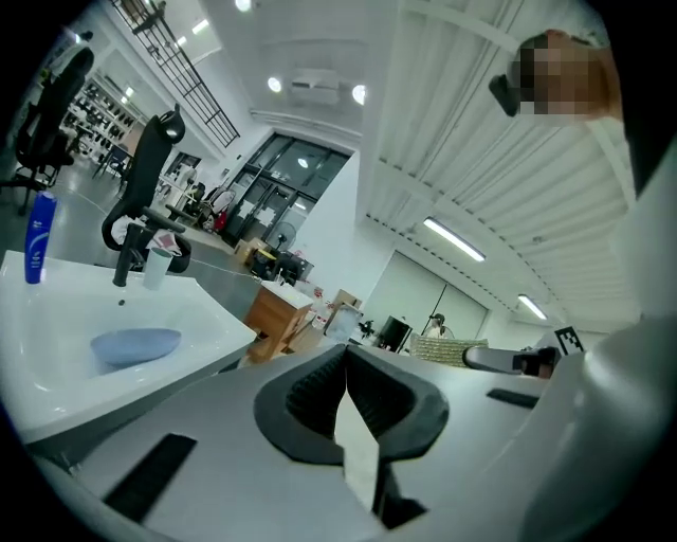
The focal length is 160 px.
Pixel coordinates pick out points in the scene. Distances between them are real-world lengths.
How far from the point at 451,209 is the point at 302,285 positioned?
2915 mm

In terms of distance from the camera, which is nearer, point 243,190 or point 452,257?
point 452,257

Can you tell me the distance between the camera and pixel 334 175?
14.336 ft

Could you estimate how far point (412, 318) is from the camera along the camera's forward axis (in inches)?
149.37

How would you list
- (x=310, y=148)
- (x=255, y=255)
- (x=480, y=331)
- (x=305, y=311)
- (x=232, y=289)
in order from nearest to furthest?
(x=305, y=311) < (x=232, y=289) < (x=255, y=255) < (x=480, y=331) < (x=310, y=148)

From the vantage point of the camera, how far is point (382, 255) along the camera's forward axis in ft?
12.720

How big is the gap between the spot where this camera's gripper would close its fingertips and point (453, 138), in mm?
2059

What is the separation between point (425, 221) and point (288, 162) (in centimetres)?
461.6

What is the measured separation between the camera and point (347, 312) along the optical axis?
318.2cm

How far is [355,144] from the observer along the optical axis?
13.229 ft

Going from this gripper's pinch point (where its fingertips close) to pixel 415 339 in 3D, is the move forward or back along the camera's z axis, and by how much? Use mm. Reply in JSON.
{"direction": "forward", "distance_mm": 90}

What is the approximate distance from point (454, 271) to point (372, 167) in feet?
11.501

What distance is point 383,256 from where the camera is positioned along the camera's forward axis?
12.707 ft

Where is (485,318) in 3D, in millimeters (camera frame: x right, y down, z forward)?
(4325, 1490, 3805)

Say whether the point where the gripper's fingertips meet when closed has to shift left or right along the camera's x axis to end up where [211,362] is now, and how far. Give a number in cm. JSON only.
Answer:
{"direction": "left", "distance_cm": 34.9}

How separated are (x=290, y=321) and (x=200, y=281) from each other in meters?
1.424

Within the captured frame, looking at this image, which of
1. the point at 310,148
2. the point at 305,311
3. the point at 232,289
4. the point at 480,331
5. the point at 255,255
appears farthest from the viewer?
the point at 310,148

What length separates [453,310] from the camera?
383.7cm

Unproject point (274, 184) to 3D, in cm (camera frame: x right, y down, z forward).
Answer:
(-208.0, -259.1, 437.0)

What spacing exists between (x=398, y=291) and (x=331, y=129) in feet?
16.473

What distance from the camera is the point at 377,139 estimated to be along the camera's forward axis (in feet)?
4.850

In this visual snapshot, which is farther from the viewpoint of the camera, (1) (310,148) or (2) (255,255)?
(1) (310,148)

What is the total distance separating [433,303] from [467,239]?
6.585 feet

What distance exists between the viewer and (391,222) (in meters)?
3.581

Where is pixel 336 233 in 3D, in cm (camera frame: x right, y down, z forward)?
(-13.7, -89.3, 393.7)

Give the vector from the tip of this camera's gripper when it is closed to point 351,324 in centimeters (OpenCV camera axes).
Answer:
(18.2, 107.8, 305.7)
